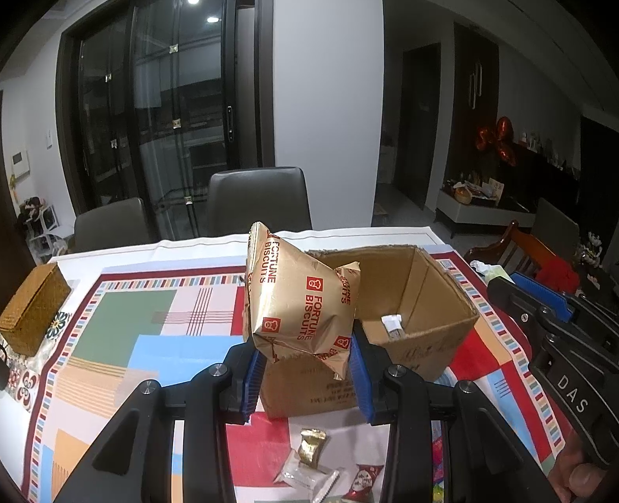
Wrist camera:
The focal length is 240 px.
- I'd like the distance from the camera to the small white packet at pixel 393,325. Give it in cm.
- Roughly 35.5 centimetres.
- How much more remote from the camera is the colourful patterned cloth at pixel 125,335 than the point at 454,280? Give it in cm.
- Roughly 9.2 centimetres.
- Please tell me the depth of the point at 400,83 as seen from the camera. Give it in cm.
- Roughly 268.9 centimetres.
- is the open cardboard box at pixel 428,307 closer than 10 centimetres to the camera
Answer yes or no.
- No.
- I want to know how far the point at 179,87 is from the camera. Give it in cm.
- Roughly 102.1 centimetres.
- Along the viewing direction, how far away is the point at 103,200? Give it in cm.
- Roughly 134.0 centimetres.
